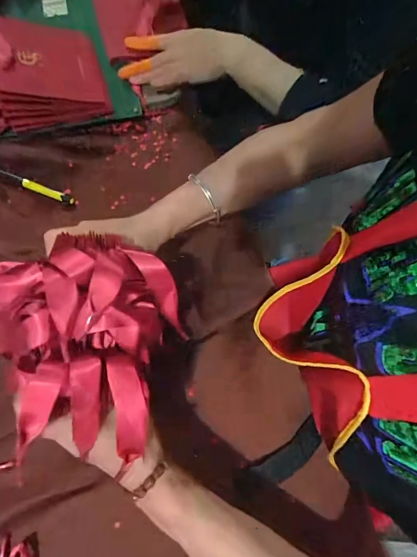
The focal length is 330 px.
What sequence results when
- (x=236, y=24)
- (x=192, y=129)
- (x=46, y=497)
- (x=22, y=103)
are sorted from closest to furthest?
(x=46, y=497) → (x=22, y=103) → (x=192, y=129) → (x=236, y=24)

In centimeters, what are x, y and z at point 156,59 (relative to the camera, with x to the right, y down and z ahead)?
(-8.1, -31.5, 47.5)

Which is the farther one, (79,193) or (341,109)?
(79,193)

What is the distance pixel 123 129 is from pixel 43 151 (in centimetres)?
11.9

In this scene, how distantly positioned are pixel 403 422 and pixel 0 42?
56.9 cm

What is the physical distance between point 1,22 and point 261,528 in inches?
24.51

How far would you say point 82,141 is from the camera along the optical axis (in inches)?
17.93

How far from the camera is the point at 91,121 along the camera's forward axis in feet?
1.474

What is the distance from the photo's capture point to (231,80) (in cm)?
50.5

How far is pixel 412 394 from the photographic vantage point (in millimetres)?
192

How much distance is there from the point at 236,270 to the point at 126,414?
0.229m

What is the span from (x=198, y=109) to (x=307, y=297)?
1.068 ft

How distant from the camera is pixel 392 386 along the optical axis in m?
0.202

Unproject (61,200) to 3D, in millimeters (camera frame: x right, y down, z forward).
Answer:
(-200, -105, 418)

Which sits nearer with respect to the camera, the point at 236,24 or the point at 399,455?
the point at 399,455

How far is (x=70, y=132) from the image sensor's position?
17.57 inches

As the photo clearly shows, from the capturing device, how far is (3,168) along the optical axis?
0.421 m

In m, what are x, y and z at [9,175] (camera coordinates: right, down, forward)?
(-0.276, -0.141, 0.420)

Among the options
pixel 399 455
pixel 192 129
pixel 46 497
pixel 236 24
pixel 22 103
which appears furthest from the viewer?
pixel 236 24

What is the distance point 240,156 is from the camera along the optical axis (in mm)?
347

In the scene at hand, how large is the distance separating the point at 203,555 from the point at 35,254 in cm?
35.1

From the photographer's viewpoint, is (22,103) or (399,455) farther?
(22,103)

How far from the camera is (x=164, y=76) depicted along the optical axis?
474 millimetres
